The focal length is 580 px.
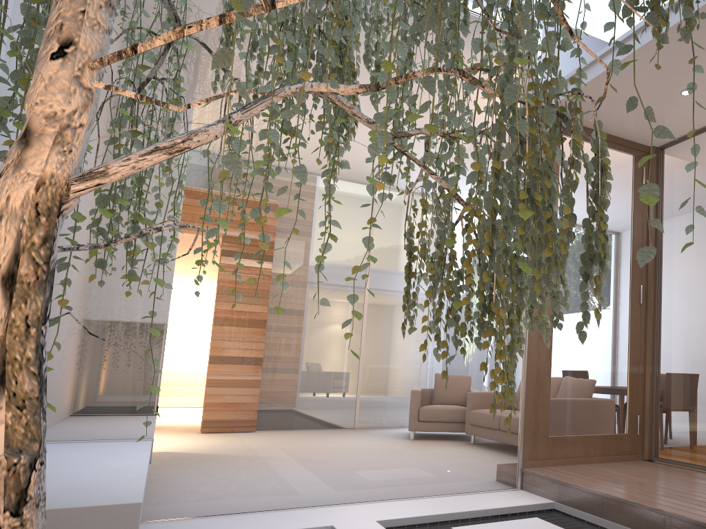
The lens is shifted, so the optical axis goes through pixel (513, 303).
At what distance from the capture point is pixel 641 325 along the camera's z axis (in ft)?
14.6

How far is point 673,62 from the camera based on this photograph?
134 inches

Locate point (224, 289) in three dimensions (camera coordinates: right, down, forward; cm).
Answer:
(-151, -7, 300)

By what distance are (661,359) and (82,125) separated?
13.2 ft

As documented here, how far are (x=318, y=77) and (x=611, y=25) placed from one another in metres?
0.99

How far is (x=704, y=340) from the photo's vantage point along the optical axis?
4067 mm

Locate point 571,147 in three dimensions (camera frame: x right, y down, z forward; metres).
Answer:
(0.10, -0.30, 1.10)

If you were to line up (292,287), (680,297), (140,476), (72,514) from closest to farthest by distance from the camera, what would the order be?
(72,514) → (140,476) → (292,287) → (680,297)

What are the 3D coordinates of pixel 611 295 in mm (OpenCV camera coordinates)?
(716, -64, 4347)

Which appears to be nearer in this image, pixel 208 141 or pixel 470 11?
pixel 208 141

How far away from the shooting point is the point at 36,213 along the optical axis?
793mm

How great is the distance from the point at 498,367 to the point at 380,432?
86.7 inches

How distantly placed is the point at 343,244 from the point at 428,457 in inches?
53.8

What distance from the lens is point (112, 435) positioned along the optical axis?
271 centimetres

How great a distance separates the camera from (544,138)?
3.40 ft

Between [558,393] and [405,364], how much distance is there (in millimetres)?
1142

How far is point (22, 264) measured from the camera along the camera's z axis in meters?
0.77

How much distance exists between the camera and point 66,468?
2.00m

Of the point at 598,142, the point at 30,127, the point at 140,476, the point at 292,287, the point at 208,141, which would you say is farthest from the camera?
the point at 292,287

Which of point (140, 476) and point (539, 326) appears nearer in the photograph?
point (539, 326)

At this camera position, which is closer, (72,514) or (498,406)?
(72,514)

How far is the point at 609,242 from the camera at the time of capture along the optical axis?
438cm

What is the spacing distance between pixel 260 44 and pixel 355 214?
2.11 meters
